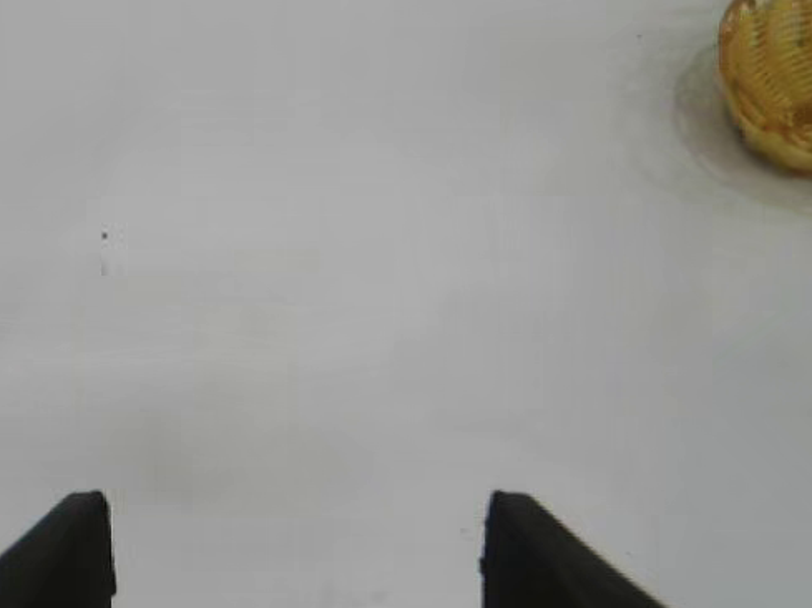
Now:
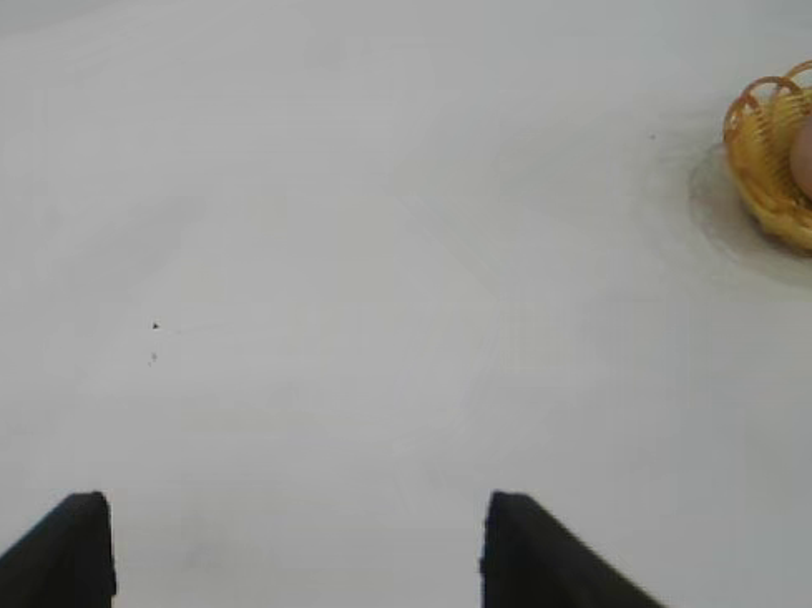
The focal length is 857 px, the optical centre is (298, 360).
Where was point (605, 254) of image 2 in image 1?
[583, 167]
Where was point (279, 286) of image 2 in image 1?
[238, 194]
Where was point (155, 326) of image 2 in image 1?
[104, 236]
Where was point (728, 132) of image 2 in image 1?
[723, 34]
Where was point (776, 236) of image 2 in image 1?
[762, 154]
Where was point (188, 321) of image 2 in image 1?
[139, 231]
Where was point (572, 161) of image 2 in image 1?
[554, 62]
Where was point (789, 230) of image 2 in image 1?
[776, 147]
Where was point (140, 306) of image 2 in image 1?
[87, 213]
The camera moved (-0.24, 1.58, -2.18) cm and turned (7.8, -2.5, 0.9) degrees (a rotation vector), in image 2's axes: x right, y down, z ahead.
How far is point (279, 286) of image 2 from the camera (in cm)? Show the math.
In image 1: (238, 194)
Lens distortion: small
Corrected for the turn = (238, 194) rotated by (-7.8, 2.5, -0.9) degrees = (275, 314)
Parallax in y = 314 - 286 = 28 px
Pixels from centre = 314 - 360 = -46 px
Depth = (focal length * move down - pixels from centre * move ahead) / parallax = (857 * 1.58 - (-46) * (-2.18)) / 28 = (1354.06 - 100.28) / 28 = 1253.78 / 28 = 44.8 cm
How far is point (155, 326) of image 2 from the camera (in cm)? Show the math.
In image 1: (104, 236)
Lens distortion: small
Corrected for the turn = (104, 236) rotated by (-7.8, 2.5, -0.9) degrees = (144, 357)
Parallax in y = 357 - 326 = 31 px
Pixels from centre = 357 - 360 = -3 px
Depth = (focal length * move down - pixels from centre * move ahead) / parallax = (857 * 1.58 - (-3) * (-2.18)) / 31 = (1354.06 - 6.54) / 31 = 1347.52 / 31 = 43.5 cm
